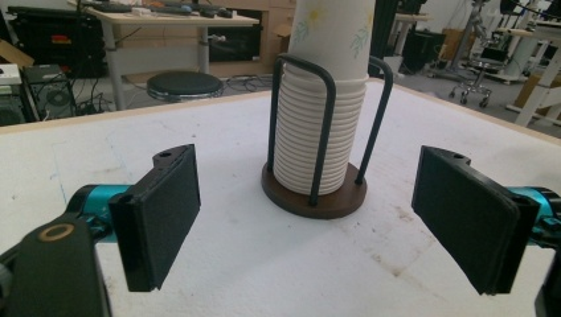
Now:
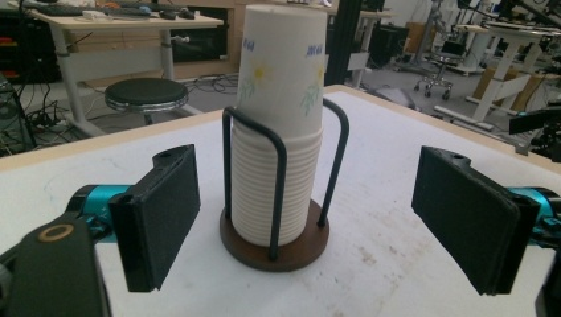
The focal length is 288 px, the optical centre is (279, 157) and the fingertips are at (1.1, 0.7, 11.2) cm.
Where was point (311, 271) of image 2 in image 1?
[349, 221]
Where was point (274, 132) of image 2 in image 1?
[326, 70]
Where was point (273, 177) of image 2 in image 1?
[319, 120]
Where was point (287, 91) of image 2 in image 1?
[339, 33]
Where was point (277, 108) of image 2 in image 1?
[329, 49]
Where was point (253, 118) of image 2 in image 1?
[306, 59]
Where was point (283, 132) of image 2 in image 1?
[333, 73]
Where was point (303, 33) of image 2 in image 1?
out of view
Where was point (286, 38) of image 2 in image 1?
out of view
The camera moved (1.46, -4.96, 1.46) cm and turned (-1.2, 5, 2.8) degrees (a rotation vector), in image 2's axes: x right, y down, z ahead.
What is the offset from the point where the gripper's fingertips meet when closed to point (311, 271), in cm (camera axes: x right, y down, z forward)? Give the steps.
Match in image 1: (349, 221)
Lens distortion: small
Corrected for the turn = (349, 221) rotated by (1.2, -5, -2.8) degrees = (325, 211)
Disparity in y = 211 − 271 = -60 px
Pixels from centre = 211 − 157 = 54 px
Depth = (focal length × move down − pixels from centre × move ahead) / disparity = (288 × (-4.96) − 54 × 1.46) / (-60) = (-1428.48 − 78.84) / (-60) = -1507.32 / (-60) = 25.1 cm
Right of the camera = (x − centre x) × depth / focal length = (311 − 279) × 25.1 / 288 = 2.8 cm
Down from the camera = (y − centre y) × depth / focal length = (271 − 157) × 25.1 / 288 = 9.9 cm
From the fingertips = (right, down, depth) − fingertips = (2.8, 9.9, 25.1) − (1.1, 0.7, 11.2) = (1.7, 9.2, 13.9) cm
Between the fingers? no
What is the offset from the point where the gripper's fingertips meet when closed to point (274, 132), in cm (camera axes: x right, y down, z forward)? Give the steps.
Match in image 1: (326, 70)
Lens distortion: small
Corrected for the turn = (326, 70) rotated by (1.2, -5, -2.8) degrees = (296, 63)
Disparity in y = 63 − 132 = -69 px
Pixels from centre = 63 − 157 = -94 px
Depth = (focal length × move down − pixels from centre × move ahead) / disparity = (288 × (-4.96) − (-94) × 1.46) / (-69) = (-1428.48 − (-137.24)) / (-69) = -1291.24 / (-69) = 18.7 cm
Right of the camera = (x − centre x) × depth / focal length = (274 − 279) × 18.7 / 288 = -0.3 cm
Down from the camera = (y − centre y) × depth / focal length = (132 − 157) × 18.7 / 288 = -1.6 cm
From the fingertips = (right, down, depth) − fingertips = (-0.3, -1.6, 18.7) − (1.1, 0.7, 11.2) = (-1.4, -2.3, 7.5) cm
Between the fingers? no
